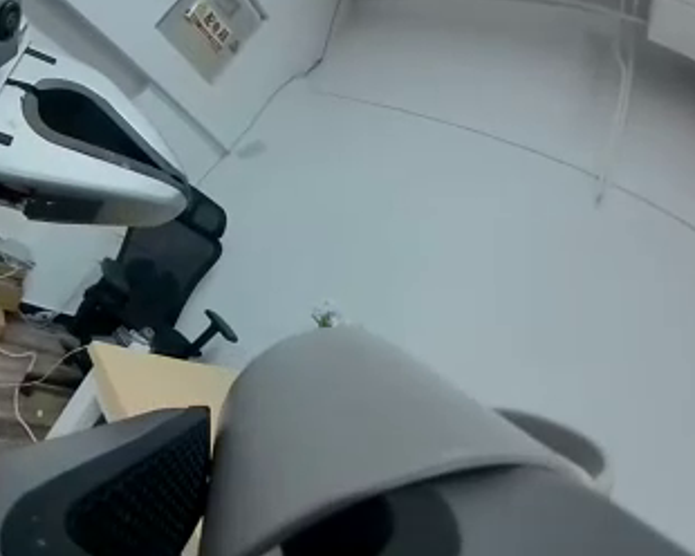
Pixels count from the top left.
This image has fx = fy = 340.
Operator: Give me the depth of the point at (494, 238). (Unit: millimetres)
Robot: approx. 1358 millimetres
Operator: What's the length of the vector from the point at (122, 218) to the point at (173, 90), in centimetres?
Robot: approx. 168.6 centimetres
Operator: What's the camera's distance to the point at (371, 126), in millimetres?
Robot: approx. 1686 millimetres
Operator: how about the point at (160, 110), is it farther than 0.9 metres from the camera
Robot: yes
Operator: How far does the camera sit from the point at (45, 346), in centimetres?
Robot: approx. 116.3 centimetres
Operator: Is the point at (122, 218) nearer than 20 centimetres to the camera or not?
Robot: yes
